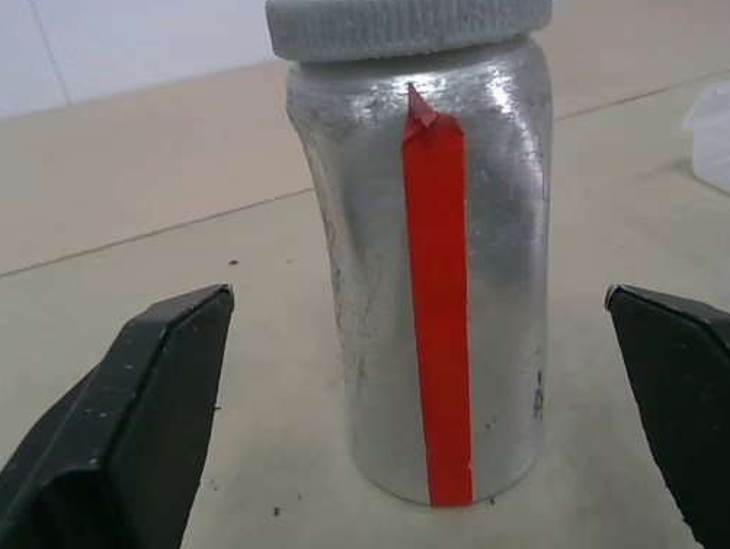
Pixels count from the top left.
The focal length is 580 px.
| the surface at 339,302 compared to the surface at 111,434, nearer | The surface at 111,434. |
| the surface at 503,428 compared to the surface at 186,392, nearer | The surface at 186,392. |
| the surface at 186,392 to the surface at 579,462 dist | 4.0 inches. |
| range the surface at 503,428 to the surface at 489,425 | 0.2 inches. |
